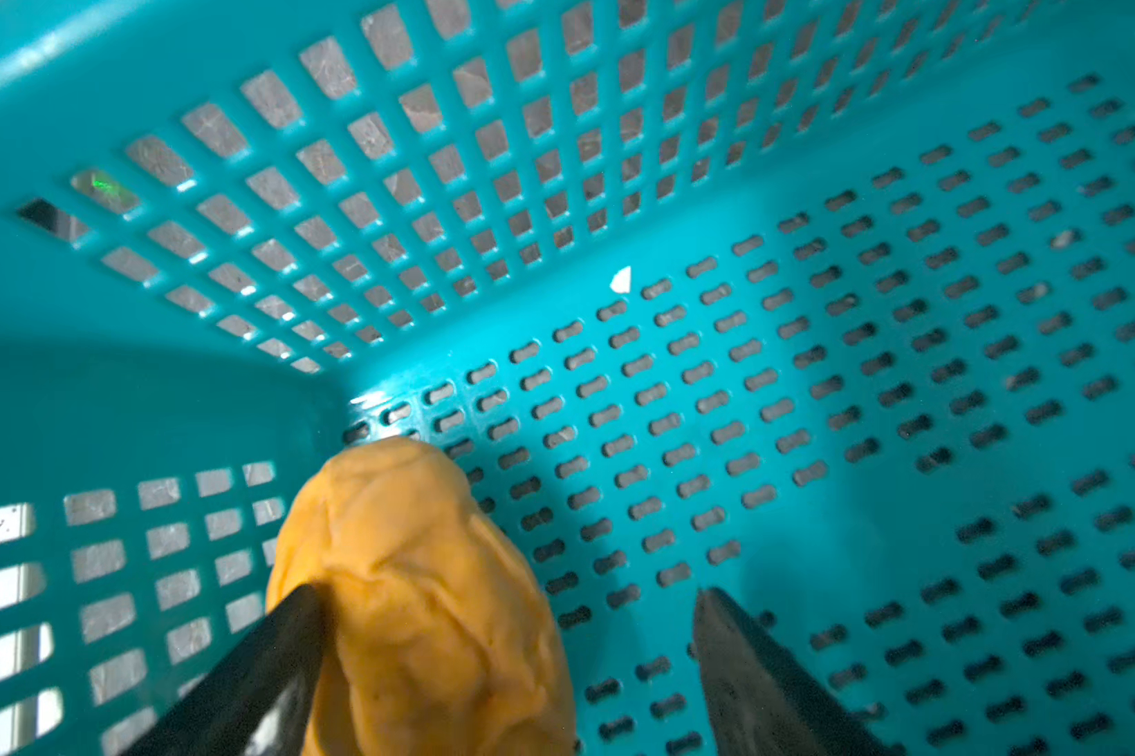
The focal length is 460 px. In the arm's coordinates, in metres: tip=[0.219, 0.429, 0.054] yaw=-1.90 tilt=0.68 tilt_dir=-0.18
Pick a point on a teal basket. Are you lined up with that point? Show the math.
Teal basket: at (723, 224)
Where the gripper would land if lowered straight down: (521, 607)
Offset right in the picture ~ 0.057 m
Offset up in the picture ~ 0.092 m
Picture right, in the arm's axes = (cos(yaw), sin(yaw)) = (cos(-1.90), sin(-1.90)) = (-0.323, -0.946)
Picture up, in the arm's axes = (-sin(yaw), cos(yaw)) = (0.946, -0.323)
Move = offset right * picture right + offset up * picture up = 0.057 * (-0.323, -0.946) + 0.092 * (0.946, -0.323) = (0.069, -0.084) m
Target = tip + move = (0.219, 0.429) + (0.069, -0.084) = (0.288, 0.345) m
Length of the move = sqrt(0.069**2 + (-0.084)**2) = 0.109 m
Lined up (within 0.02 m)? 0.109 >= 0.02, so no
